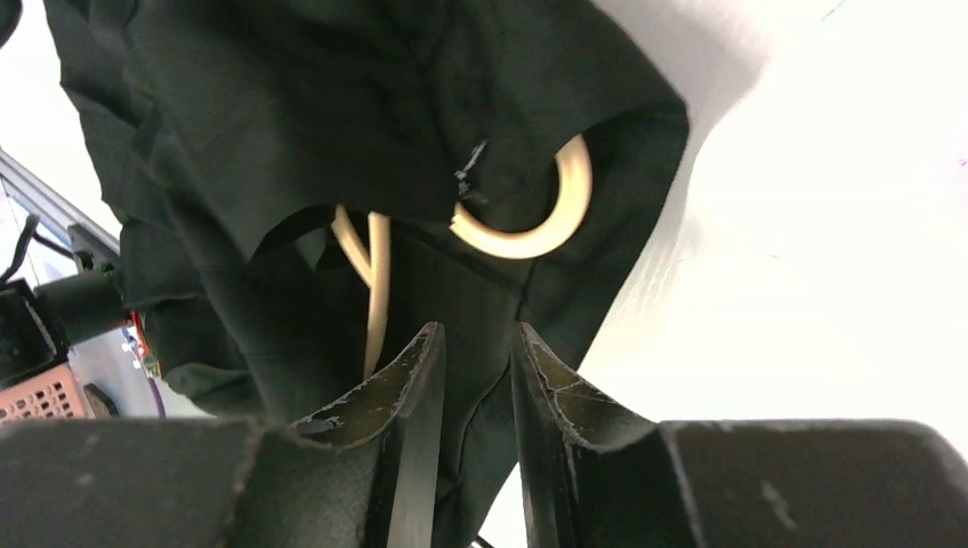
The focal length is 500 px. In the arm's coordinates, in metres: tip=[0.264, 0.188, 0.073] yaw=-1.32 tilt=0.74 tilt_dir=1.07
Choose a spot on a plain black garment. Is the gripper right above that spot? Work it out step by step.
Plain black garment: pixel (271, 111)
Spot straight below the gripper: (549, 277)
Gap right in the picture ≈ -0.057 m
Gap up in the picture ≈ 0.062 m
Picture right, in the arm's axes = (cos(yaw), sin(yaw)) = (cos(-1.32), sin(-1.32)) = (0.248, -0.969)
Picture up, in the arm's axes = (-sin(yaw), cos(yaw)) = (0.969, 0.248)
Move = gap right * picture right + gap up * picture up = -0.057 * (0.248, -0.969) + 0.062 * (0.969, 0.248) = (0.046, 0.071) m
Target = tip + move = (0.264, 0.188) + (0.046, 0.071) = (0.310, 0.259) m
Distance to move = sqrt(0.046^2 + 0.071^2) = 0.085 m
Lined up (within 0.02 m)? 0.085 >= 0.02, so no
